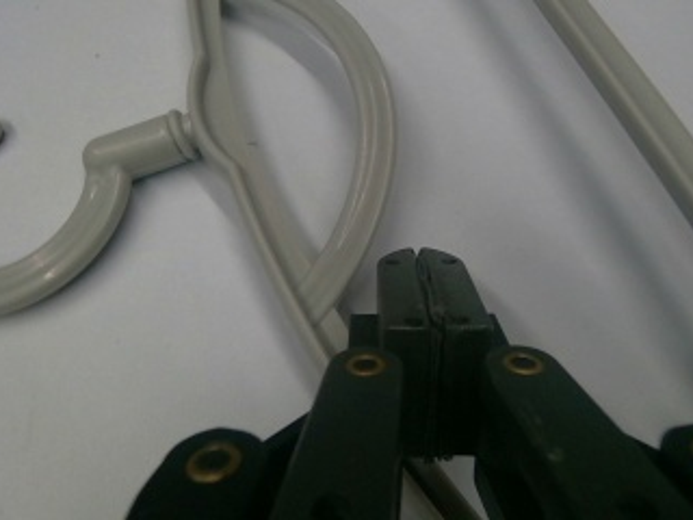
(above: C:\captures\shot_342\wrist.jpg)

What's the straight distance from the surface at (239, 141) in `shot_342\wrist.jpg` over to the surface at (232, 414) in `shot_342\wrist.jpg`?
About 6.7 cm

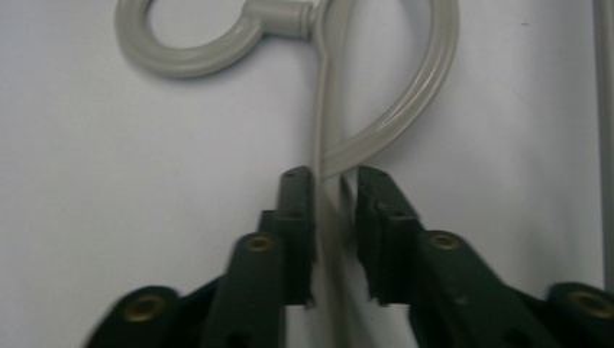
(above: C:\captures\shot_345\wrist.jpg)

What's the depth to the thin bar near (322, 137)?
About 9.8 cm

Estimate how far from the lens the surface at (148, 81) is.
About 12.6 cm

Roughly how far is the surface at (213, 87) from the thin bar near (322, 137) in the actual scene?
About 5.5 cm

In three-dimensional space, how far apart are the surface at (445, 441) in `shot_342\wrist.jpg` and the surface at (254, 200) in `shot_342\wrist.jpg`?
About 7.1 cm

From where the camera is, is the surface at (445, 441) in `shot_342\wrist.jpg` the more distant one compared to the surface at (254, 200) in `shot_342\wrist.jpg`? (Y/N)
N

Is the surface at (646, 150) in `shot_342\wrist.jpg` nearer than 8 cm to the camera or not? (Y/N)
N

